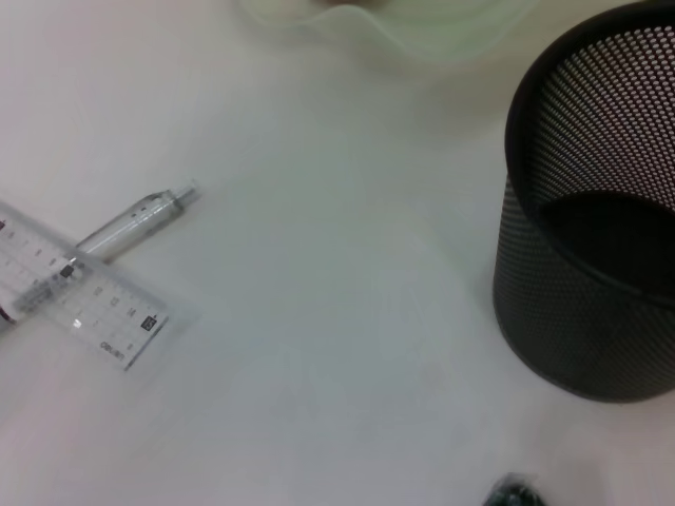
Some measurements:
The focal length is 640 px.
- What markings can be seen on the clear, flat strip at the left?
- Numbers and graduation lines
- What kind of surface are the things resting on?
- They are resting on a plain, smooth white surface.
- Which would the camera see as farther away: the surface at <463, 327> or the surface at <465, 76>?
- the surface at <465, 76>
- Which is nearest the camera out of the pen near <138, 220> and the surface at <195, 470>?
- the surface at <195, 470>
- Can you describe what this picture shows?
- A clear ruler lies across a transparent pen on a white surface, with a black mesh holder to the right, part of a pale green wavy-edged dish at the top and a dark object just visible at the bottom edge.
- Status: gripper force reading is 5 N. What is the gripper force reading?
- The gripper force reading is 5 N.
